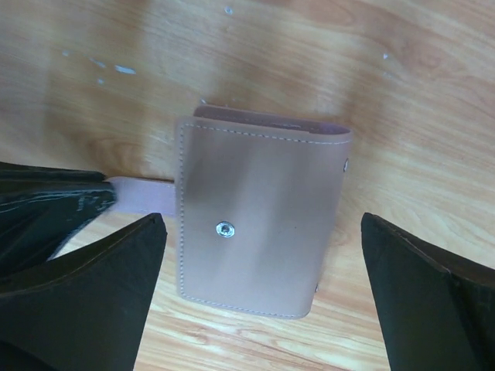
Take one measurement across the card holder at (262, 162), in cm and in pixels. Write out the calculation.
Physical span: about 7.7 cm
Edges: (177, 201), (333, 224)
Span in pixels = sqrt((333 - 177)^2 + (224 - 201)^2) = 158 px
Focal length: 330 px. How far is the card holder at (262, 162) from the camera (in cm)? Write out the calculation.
Distance = focal length * physical span / span in pixels = 330 * 7.7 / 158 = 16.1 cm
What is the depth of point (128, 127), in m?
0.162
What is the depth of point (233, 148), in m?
0.145
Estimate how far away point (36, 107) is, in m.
0.160
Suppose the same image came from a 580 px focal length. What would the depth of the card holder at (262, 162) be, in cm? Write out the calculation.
Distance = focal length * physical span / span in pixels = 580 * 7.7 / 158 = 28.3 cm
